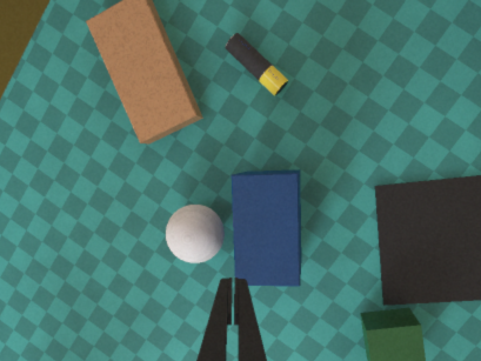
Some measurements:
The battery @ <256, 64> is on the left or the right of the end effector? -> Right
The tile @ <446, 240> is on the left or the right of the end effector? -> Right
The block @ <393, 343> is on the left or the right of the end effector? -> Right
The ball @ <194, 233> is on the left or the right of the end effector? -> Left
